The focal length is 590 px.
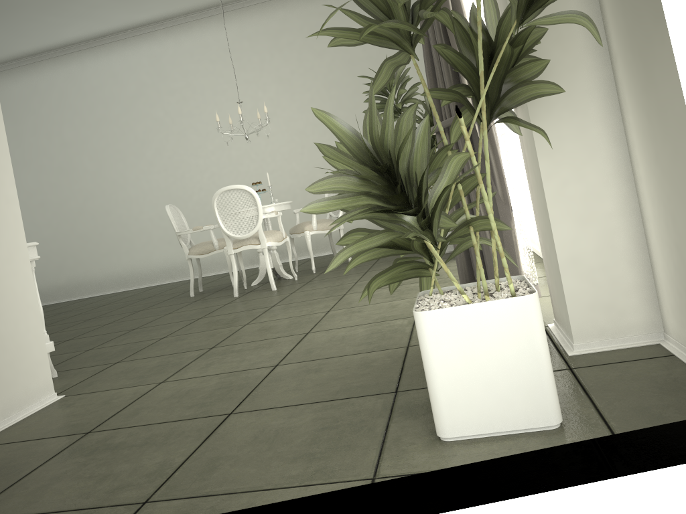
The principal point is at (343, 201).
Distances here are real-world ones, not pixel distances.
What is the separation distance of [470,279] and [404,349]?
434 mm

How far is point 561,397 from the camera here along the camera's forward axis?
172cm

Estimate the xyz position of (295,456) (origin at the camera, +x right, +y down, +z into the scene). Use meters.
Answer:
(-0.13, 0.72, 1.66)

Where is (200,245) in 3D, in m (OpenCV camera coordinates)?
(-1.57, 0.49, 6.53)

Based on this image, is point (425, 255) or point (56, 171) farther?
point (56, 171)

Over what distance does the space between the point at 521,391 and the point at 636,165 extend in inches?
36.7

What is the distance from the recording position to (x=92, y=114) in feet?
30.9

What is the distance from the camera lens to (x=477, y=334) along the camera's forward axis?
1543 millimetres

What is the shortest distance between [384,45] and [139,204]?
8068 millimetres

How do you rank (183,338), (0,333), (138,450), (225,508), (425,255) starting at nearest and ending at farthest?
(225,508) < (425,255) < (138,450) < (0,333) < (183,338)

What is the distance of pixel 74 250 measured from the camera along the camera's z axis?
31.3ft

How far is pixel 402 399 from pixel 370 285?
0.50 meters

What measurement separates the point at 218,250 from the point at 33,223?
4908 mm

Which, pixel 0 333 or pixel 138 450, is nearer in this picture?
pixel 138 450

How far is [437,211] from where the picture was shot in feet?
5.20

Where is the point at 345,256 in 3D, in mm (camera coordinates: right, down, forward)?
(6, 147, 1561)

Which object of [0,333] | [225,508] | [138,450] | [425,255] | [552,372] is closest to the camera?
[225,508]

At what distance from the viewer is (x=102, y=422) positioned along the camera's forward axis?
236cm

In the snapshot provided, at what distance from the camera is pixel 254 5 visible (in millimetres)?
8901

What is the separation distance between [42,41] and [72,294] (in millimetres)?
3994

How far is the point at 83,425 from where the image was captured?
2368 millimetres

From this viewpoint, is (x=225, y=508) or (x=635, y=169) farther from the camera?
(x=635, y=169)

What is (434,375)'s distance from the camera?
157cm
